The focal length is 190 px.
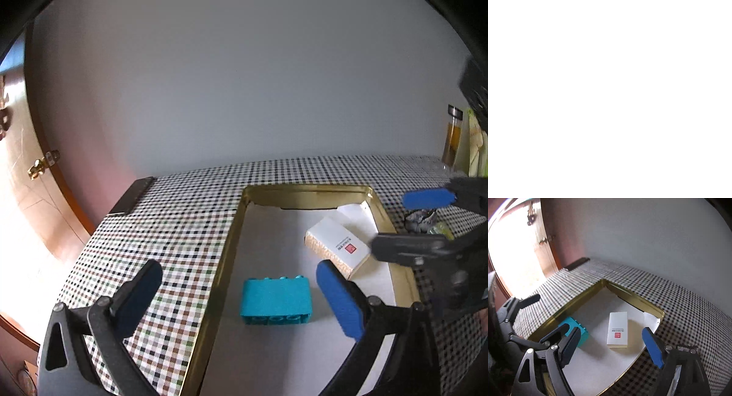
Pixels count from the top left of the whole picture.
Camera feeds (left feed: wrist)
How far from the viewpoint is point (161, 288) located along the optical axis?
21.2 cm

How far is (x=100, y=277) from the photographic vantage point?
0.762ft

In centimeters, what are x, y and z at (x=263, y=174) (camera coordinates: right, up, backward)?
(5.3, 7.3, -40.0)

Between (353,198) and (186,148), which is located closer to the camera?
(353,198)

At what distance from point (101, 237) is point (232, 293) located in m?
0.32

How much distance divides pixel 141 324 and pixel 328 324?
208mm

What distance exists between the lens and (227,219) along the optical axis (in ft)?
0.99

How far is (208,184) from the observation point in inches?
15.92

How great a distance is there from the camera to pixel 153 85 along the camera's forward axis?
0.36m

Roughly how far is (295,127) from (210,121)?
8.24 inches

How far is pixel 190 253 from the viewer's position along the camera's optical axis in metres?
0.26

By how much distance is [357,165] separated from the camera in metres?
0.37

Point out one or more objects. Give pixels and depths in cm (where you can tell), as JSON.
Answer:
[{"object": "glossy varnished wooden door", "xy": [18, 182]}, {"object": "polished brass latch", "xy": [42, 164]}, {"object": "teal block", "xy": [275, 299], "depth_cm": 14.6}]

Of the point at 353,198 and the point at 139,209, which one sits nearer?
the point at 353,198

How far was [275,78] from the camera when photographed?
0.34 m

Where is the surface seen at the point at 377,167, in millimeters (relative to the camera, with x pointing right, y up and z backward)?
(339, 101, -354)

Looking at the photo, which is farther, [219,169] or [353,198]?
[219,169]

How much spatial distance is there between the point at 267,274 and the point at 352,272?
0.10m
